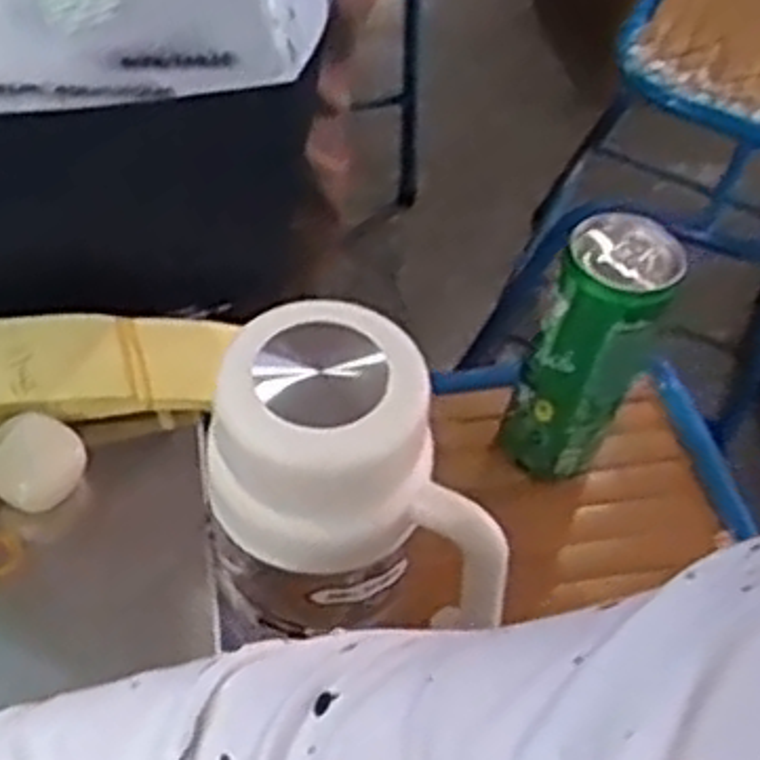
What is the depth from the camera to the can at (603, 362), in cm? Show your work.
Edge pixels: (643, 214), (533, 477)
Physical size parallel to the image plane ≈ 15.0 cm
Size in the image = sqrt((643 - 533)^2 + (477 - 214)^2) = 285 px
Focal length ≈ 1210 px
Depth = focal length * physical size / size in the image = 1210 * 15.0 / 285 = 63.7 cm
